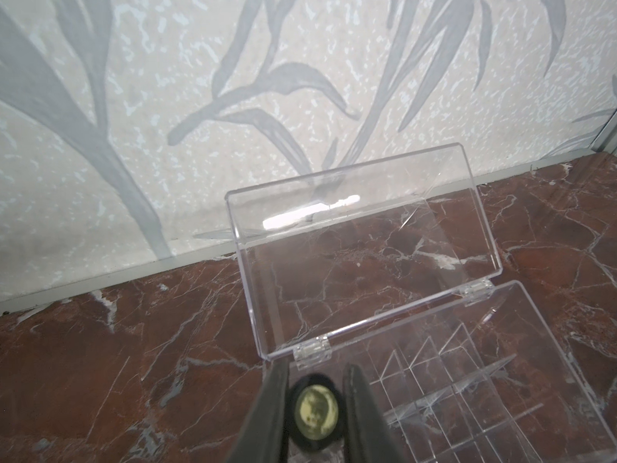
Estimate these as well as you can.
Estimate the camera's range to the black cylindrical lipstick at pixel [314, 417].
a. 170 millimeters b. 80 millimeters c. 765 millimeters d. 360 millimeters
b.
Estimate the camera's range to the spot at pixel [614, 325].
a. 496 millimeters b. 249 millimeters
b.
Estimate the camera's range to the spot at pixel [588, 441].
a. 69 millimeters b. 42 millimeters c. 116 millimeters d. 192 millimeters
d.
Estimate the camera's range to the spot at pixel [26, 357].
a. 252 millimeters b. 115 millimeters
a.
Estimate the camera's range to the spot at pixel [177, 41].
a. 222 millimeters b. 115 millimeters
a.
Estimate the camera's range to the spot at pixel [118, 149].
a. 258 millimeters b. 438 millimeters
a.
